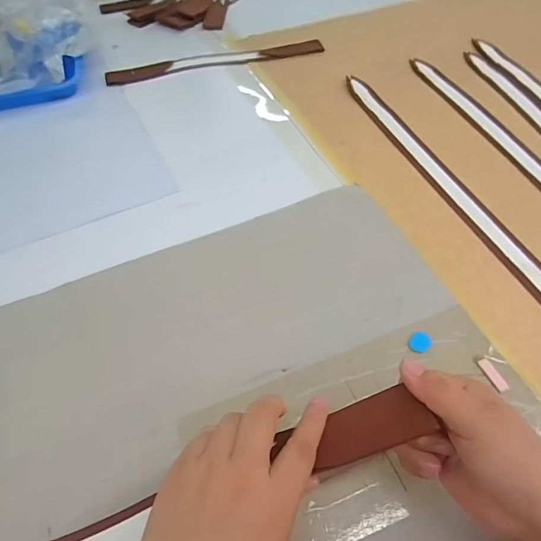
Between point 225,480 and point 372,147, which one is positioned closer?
point 225,480

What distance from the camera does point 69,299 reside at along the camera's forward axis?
406 mm

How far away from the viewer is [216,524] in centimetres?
20.6

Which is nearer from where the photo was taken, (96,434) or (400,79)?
(96,434)

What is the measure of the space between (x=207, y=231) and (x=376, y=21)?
0.54 meters

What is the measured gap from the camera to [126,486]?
0.32 metres

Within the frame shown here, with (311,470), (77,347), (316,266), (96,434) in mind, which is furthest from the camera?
(316,266)

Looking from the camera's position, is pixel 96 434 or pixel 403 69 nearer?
pixel 96 434

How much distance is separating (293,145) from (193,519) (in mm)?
451

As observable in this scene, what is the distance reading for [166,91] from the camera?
0.64m

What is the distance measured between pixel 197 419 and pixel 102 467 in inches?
3.12

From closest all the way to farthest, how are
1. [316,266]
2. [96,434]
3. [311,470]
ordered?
[311,470] < [96,434] < [316,266]

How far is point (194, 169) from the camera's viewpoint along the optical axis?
0.54 meters

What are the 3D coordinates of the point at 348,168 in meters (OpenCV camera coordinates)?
(0.099, -0.129, 0.534)

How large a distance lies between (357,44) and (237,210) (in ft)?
1.37

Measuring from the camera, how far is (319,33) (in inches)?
29.10

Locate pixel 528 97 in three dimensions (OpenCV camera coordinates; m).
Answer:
(0.369, -0.248, 0.609)

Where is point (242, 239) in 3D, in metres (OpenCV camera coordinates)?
(-0.031, -0.034, 0.465)

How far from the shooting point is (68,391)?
35.2 cm

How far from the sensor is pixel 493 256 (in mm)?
432

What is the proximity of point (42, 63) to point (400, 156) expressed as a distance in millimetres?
580

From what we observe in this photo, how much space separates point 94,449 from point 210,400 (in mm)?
97

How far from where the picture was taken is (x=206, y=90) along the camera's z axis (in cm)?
63.9
